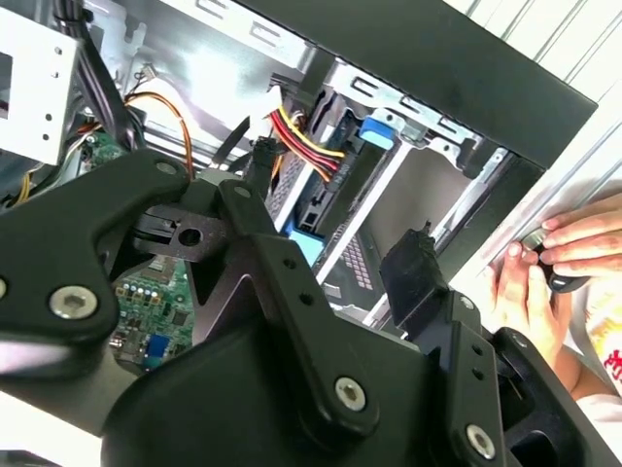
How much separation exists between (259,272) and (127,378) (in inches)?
1.25

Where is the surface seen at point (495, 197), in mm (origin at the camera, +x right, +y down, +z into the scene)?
(96, -18, 198)

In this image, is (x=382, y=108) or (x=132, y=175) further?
(x=382, y=108)

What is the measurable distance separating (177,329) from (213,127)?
0.24 m

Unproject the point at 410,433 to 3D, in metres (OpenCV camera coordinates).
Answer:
(0.018, 0.037, 0.070)

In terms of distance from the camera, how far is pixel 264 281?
81mm

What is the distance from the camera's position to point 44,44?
0.505 feet

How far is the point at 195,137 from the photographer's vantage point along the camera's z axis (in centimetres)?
34.3

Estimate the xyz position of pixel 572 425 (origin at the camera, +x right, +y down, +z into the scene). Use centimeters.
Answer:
(6.0, 4.4, 8.7)

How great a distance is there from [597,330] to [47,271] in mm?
713

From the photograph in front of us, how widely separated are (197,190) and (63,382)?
59 millimetres

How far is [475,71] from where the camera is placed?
16.3cm

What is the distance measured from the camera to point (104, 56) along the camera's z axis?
0.816 feet

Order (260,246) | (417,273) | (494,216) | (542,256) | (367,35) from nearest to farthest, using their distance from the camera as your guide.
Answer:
(260,246) < (417,273) < (367,35) < (494,216) < (542,256)

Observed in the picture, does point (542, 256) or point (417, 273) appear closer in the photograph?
point (417, 273)

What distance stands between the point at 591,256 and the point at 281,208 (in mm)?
336

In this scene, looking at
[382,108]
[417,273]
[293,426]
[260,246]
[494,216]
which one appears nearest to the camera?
[293,426]

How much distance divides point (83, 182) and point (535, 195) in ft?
1.44

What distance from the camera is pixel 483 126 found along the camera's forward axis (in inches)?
6.96

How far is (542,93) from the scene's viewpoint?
170mm

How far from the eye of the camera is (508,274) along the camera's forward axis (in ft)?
1.44

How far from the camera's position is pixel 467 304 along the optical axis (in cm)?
11.8

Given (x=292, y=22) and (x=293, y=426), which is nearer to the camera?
(x=293, y=426)
